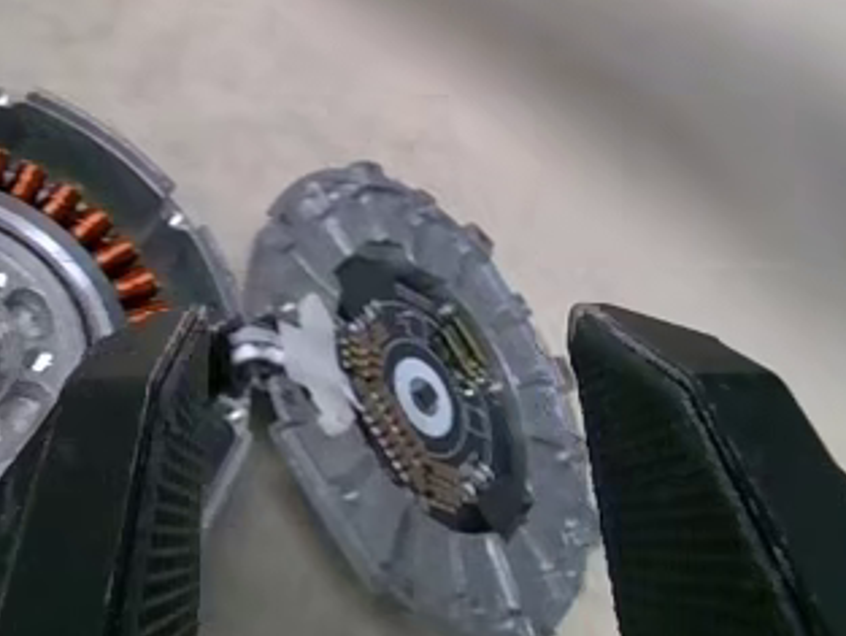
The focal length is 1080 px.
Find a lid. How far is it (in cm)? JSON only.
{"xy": [423, 428], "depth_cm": 18.6}
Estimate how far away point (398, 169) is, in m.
0.24
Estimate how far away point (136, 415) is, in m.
0.08
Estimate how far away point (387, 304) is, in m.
0.20
